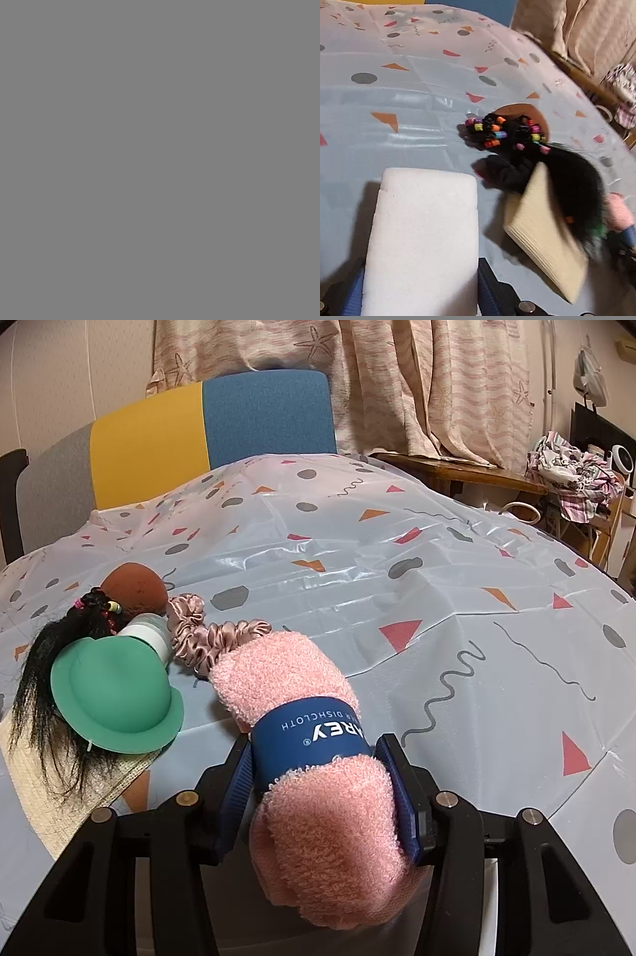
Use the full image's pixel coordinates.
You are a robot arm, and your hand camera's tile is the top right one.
Prompt: What distance is the white foam block at (421, 250) from the camera at? Measure in centimetres.
Response: 9.9 cm

Prompt: What's the camera depth reading for the beige mat at (542, 239)? Measure in centimetres.
Response: 15.8 cm

Prompt: I need the actual distance from the beige mat at (542, 239) to the white foam block at (421, 250), not the on-screen one. Measure in centimetres.
Response: 9.8 cm

Prompt: is the patterned tablecloth at (337, 151) further away than 40 cm from cam
Response: no

Prompt: between the point at (574, 310) and the point at (323, 206) which is further from camera
Response: the point at (574, 310)

Prompt: Checking: how far is the point at (497, 182) from my camera right now? Measure in centimetres.
Response: 20.5 cm

Prompt: What's the depth of the point at (614, 213) in this frame? Measure in centimetres.
Response: 22.6 cm

